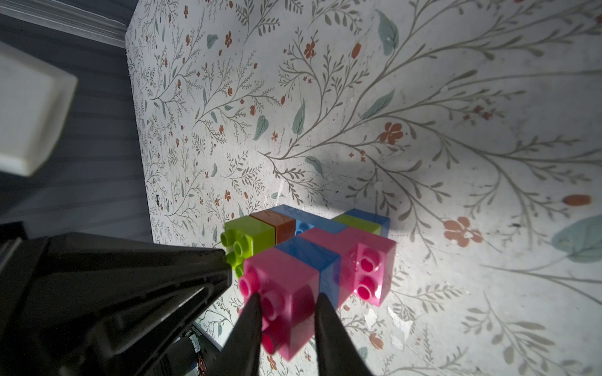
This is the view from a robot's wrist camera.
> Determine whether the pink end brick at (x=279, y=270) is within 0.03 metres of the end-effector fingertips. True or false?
true
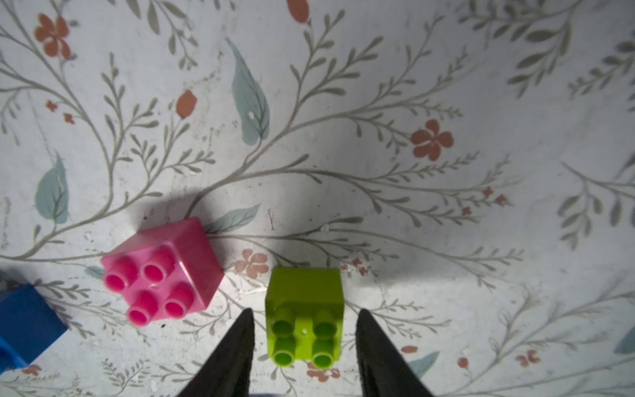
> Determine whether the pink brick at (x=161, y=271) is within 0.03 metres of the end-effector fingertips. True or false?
false
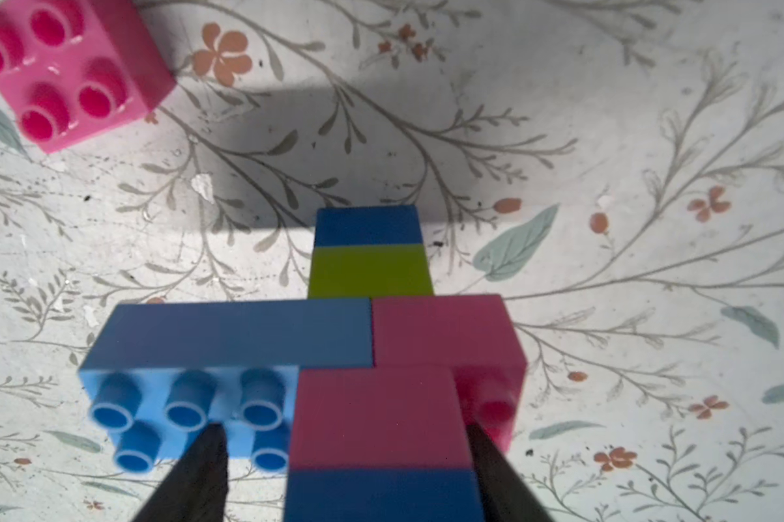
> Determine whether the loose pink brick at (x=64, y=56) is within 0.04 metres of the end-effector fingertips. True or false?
false
